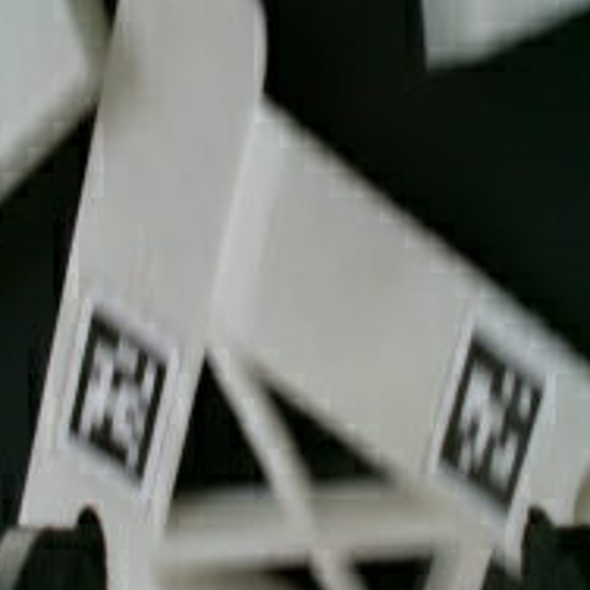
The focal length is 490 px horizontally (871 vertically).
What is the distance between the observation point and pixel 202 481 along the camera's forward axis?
5.98 inches

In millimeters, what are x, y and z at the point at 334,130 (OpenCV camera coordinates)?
(11, -27, 142)

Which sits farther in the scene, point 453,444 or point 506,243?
point 506,243

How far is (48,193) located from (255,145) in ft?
0.207

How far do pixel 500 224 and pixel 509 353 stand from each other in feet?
0.105

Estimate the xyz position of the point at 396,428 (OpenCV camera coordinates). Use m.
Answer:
(0.026, 0.019, 0.125)

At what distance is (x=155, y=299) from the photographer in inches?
5.00

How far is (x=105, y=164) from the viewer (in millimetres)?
124

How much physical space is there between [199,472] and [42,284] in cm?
5.5

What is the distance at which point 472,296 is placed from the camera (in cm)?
12.3

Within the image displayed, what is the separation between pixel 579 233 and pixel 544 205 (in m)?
0.012

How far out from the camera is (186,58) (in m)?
0.123

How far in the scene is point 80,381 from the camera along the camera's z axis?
0.128 m

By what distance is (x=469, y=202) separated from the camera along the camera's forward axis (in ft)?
0.483

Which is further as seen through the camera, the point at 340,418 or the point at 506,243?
the point at 506,243

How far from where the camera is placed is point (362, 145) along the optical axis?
0.143 meters

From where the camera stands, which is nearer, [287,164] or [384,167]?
[287,164]

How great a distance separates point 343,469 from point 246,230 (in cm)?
5.7

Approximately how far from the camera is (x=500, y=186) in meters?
0.148

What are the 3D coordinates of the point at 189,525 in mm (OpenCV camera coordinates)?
(-29, 36, 136)

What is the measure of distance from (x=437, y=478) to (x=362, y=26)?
7.2cm
